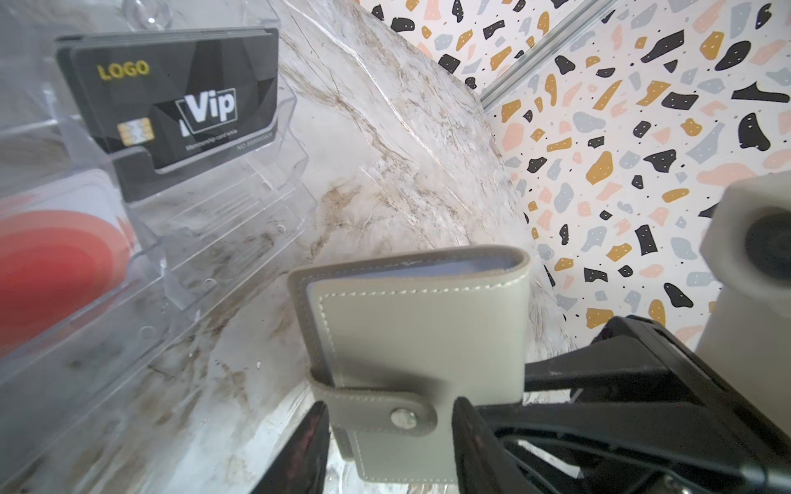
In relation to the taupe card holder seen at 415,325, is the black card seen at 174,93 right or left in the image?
Left.

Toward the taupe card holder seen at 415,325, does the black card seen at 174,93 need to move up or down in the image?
Down.

